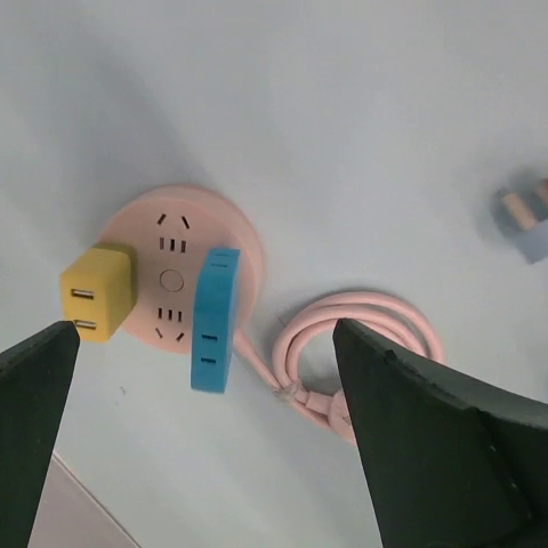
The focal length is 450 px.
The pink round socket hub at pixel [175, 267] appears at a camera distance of 25.7 centimeters.
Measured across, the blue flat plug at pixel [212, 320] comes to 1.8 centimeters.
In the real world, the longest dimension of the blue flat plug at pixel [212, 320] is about 7.3 centimeters.
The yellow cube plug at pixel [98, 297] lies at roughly 22.6 centimeters from the camera.
